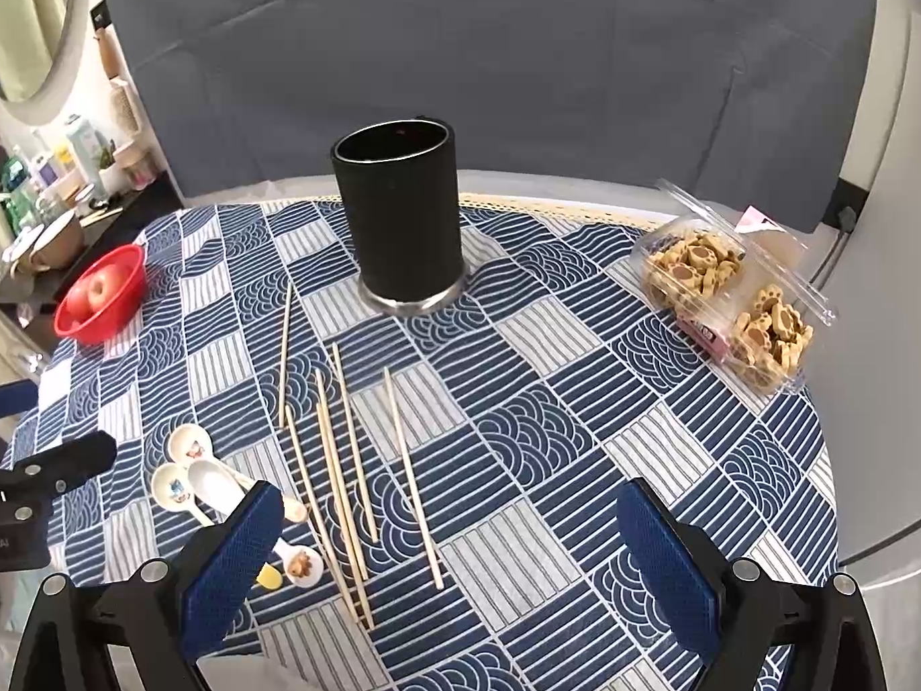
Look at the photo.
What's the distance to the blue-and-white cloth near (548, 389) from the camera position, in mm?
roughly 340mm
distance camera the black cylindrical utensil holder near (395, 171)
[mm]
roughly 288mm
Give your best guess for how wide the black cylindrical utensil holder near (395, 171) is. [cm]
roughly 10cm
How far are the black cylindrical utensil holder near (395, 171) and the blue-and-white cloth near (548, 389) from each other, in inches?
roughly 8in
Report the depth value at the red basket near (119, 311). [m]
roughly 0.42m
